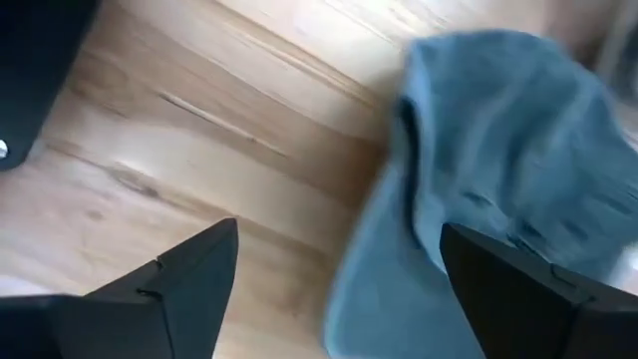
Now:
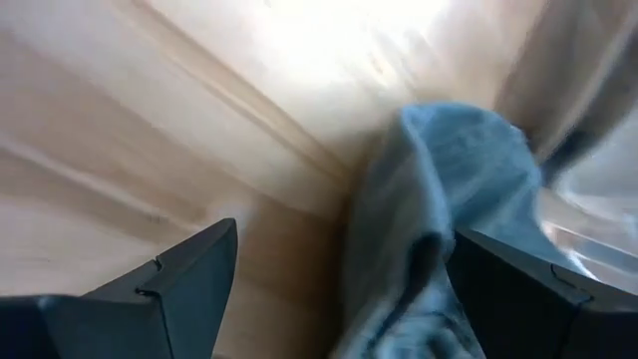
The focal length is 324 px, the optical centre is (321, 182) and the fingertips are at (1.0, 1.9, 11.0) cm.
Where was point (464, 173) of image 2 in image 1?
[494, 89]
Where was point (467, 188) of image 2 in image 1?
[499, 105]
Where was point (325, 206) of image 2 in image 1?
[368, 131]
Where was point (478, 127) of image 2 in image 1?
[501, 46]
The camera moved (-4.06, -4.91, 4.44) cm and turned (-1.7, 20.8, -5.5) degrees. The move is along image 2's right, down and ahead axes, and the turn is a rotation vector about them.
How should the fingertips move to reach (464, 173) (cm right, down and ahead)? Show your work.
In image 1: (494, 89)
Lens distortion: small
Without the rotation = (494, 89) rotated by (1.7, -20.8, 5.5) degrees = (371, 100)
Parallax in x = 371 - 464 = -93 px
Pixels from centre = 371 - 321 = 50 px
Depth = (focal length * move right - pixels from centre * move ahead) / parallax = (324 * (-4.06) - 50 * 4.44) / (-93) = (-1315.44 - 222) / (-93) = -1537.44 / (-93) = 16.5 cm
Right of the camera = (x - centre x) * depth / focal length = (464 - 321) * 16.5 / 324 = 7.3 cm
Down from the camera = (y - centre y) * depth / focal length = (173 - 182) * 16.5 / 324 = -0.5 cm
From the fingertips = (right, down, depth) - fingertips = (7.3, -0.5, 16.5) - (1.0, 1.9, 11.0) = (6.3, -2.4, 5.5) cm
Between the fingers? no
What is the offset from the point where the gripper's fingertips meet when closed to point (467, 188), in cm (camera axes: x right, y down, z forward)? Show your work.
In image 1: (499, 105)
Lens distortion: small
Without the rotation = (499, 105) rotated by (1.7, -20.8, 5.5) degrees = (373, 115)
Parallax in x = 373 - 467 = -94 px
Pixels from centre = 373 - 321 = 52 px
Depth = (focal length * move right - pixels from centre * move ahead) / parallax = (324 * (-4.06) - 52 * 4.44) / (-94) = (-1315.44 - 230.88) / (-94) = -1546.32 / (-94) = 16.5 cm
Right of the camera = (x - centre x) * depth / focal length = (467 - 321) * 16.5 / 324 = 7.4 cm
Down from the camera = (y - centre y) * depth / focal length = (188 - 182) * 16.5 / 324 = 0.3 cm
From the fingertips = (right, down, depth) - fingertips = (7.4, 0.3, 16.5) - (1.0, 1.9, 11.0) = (6.4, -1.6, 5.5) cm
Between the fingers? no
